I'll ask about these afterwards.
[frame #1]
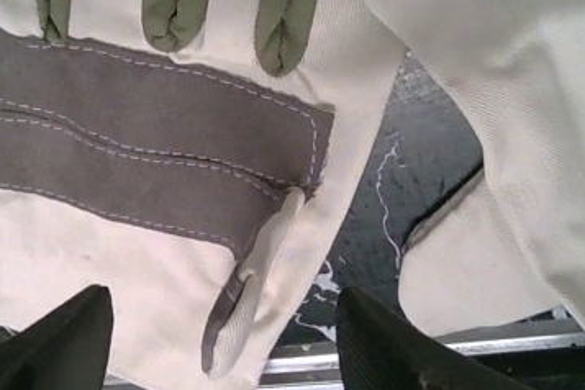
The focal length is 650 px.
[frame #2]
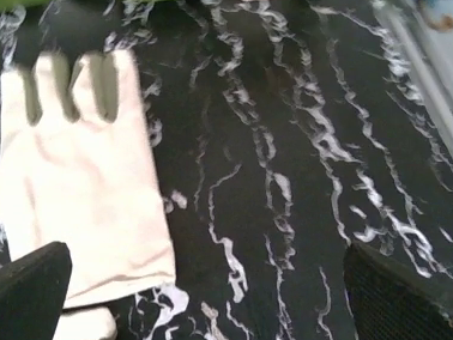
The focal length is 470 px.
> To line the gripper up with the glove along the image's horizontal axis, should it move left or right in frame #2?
left
